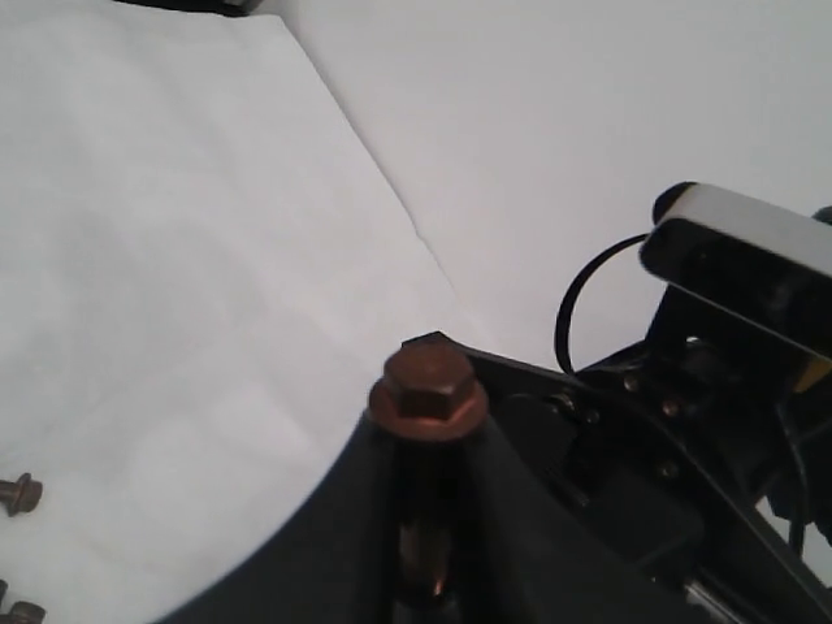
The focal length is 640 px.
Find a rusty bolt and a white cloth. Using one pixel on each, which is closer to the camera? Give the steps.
Rusty bolt: pixel (429, 397), depth: about 10.0 cm
White cloth: pixel (217, 269), depth: about 49.1 cm
Depths: 10.0 < 49.1
Closer: rusty bolt
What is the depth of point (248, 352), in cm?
47.5
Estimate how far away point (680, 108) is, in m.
0.625
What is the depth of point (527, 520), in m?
0.078
